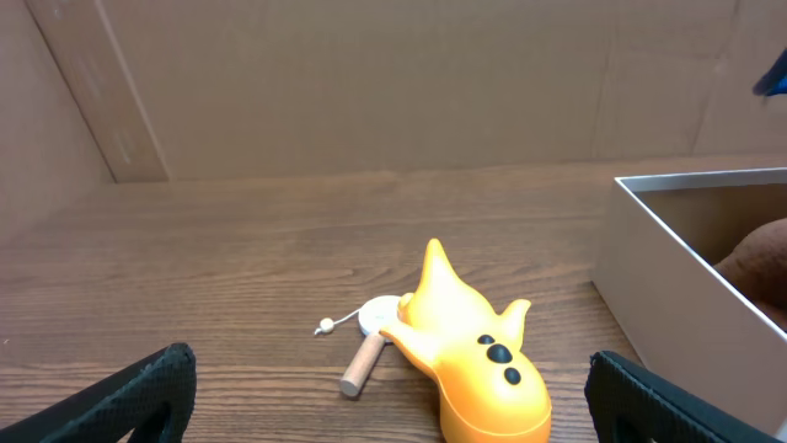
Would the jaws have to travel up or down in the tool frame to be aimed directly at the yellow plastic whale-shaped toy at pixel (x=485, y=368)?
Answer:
Down
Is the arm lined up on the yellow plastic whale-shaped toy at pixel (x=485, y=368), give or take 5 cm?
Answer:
No
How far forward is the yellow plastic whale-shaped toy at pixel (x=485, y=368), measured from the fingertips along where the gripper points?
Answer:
About 8.6 cm
